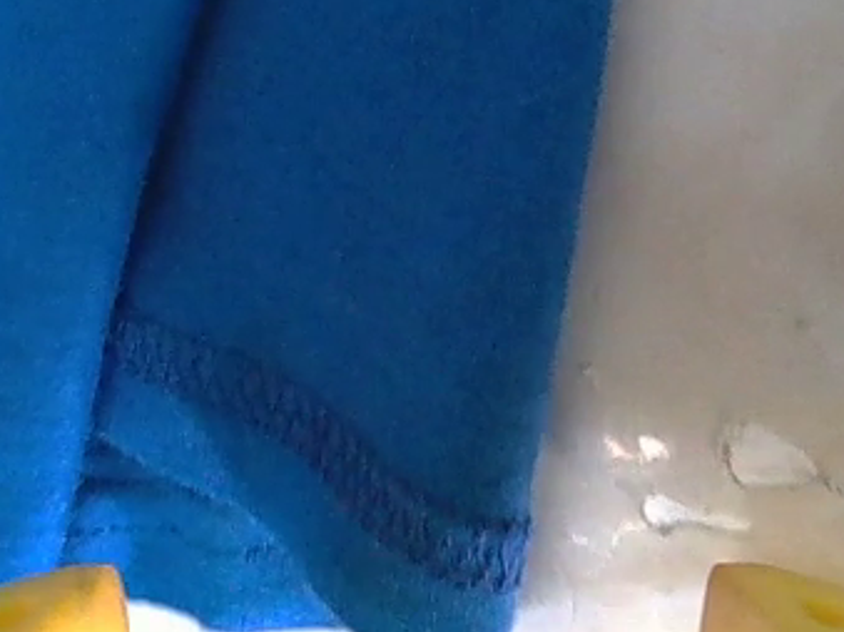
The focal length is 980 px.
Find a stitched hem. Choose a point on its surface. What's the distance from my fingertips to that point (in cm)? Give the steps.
Where the fingertips would meet: at (415, 614), depth ≈ 9.3 cm
Stitched hem: at (476, 556), depth ≈ 9.9 cm
Ahead = object depth − fingertip depth = 9.9 − 9.3 = 0.6 cm
Right of the fingertips ≈ 0.6 cm
Down from the fingertips ≈ -0.4 cm
Straight-line distance = √(ahead² + right² + down²) = √(0.6² + 0.6² + (-0.4)²) = 0.9 cm
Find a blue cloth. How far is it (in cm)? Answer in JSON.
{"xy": [113, 8], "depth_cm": 10.1}
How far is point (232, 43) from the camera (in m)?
0.101
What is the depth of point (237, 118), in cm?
10.3
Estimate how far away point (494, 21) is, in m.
0.089
